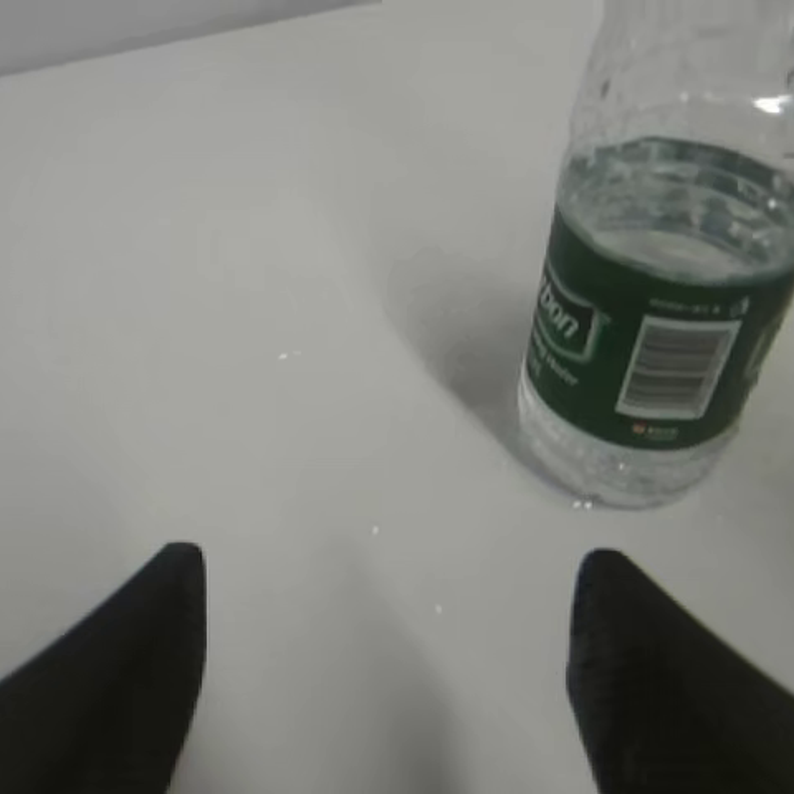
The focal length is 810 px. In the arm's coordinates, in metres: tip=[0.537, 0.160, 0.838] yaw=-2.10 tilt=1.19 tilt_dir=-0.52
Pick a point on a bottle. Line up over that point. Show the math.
Bottle: at (718, 128)
Going straight down, the gripper lands at: (397, 781)
Error right in the picture ~ 0.066 m
Error up in the picture ~ 0.089 m
Picture right, in the arm's axes = (cos(yaw), sin(yaw)) = (cos(-2.10), sin(-2.10)) = (-0.505, -0.863)
Picture up, in the arm's axes = (-sin(yaw), cos(yaw)) = (0.863, -0.505)
Move = error right * picture right + error up * picture up = 0.066 * (-0.505, -0.863) + 0.089 * (0.863, -0.505) = (0.043, -0.102) m
Target = tip + move = (0.537, 0.160) + (0.043, -0.102) = (0.580, 0.058) m
Length of the move = sqrt(0.043**2 + (-0.102)**2) = 0.111 m
Lined up before the move (within 0.02 m)? 0.111 >= 0.02, so no
